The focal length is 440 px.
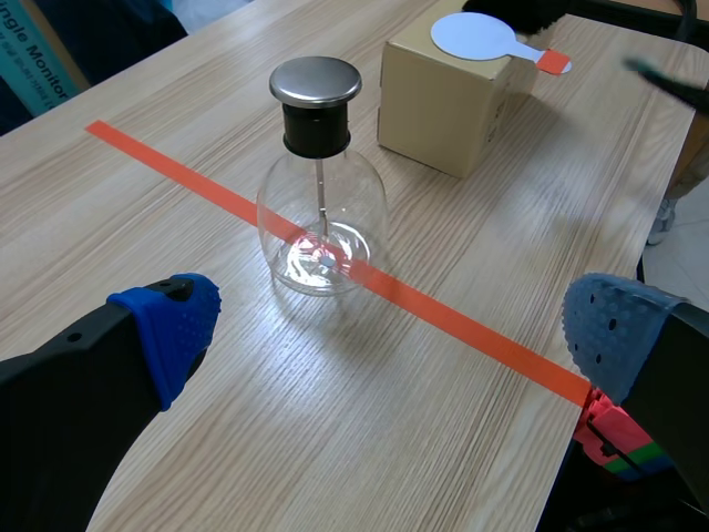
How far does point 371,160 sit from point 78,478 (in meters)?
0.385

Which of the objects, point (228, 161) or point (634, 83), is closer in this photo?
point (228, 161)

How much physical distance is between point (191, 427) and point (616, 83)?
560 mm

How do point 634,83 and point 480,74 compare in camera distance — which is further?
point 634,83

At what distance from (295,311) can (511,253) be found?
0.592ft

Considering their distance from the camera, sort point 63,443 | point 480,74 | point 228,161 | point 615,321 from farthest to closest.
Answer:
point 228,161 > point 480,74 > point 615,321 > point 63,443

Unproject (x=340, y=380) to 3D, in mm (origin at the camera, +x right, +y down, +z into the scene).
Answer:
(-12, 71, 294)

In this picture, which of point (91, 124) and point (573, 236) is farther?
point (91, 124)

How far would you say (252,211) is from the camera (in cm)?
38.5

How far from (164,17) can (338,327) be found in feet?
2.034

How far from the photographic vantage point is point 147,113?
18.59 inches

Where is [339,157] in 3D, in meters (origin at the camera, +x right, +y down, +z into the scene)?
(-0.011, -0.071, 0.262)

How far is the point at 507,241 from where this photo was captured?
0.364 metres

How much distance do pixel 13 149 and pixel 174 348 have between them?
48.6cm

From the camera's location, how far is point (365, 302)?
0.330 m

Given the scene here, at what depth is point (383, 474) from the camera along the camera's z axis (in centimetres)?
26.0

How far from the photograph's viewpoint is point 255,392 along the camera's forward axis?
0.289 meters

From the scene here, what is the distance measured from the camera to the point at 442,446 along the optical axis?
26.9 centimetres

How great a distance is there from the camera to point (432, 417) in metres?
0.279

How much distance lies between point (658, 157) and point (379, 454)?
1.292 feet

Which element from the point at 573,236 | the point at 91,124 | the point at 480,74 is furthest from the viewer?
the point at 91,124

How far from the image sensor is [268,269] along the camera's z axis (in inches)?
13.70

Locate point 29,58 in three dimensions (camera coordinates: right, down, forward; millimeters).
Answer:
(-381, -252, 500)
